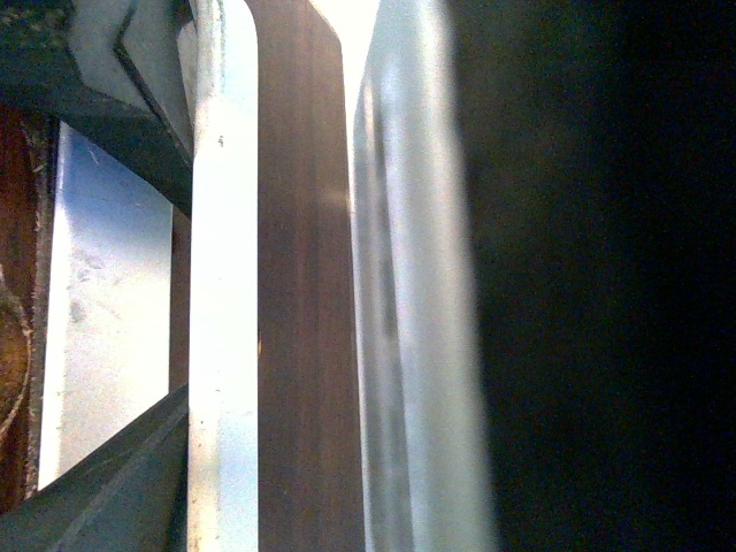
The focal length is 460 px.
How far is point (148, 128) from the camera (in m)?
0.077
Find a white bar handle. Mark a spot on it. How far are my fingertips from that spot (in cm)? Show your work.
Where the fingertips would meet: at (407, 379), depth ≈ 10.2 cm
White bar handle: at (224, 346), depth ≈ 8.3 cm
Ahead = object depth - fingertip depth = 8.3 - 10.2 = -1.9 cm
Right of the fingertips ≈ -3.5 cm
Down from the fingertips ≈ -1.0 cm
Total distance = sqrt(ahead^2 + right^2 + down^2) = sqrt((-1.9)^2 + (-3.5)^2 + (-1.0)^2) = 4.1 cm
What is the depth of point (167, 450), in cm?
7.5
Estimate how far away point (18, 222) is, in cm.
8.5
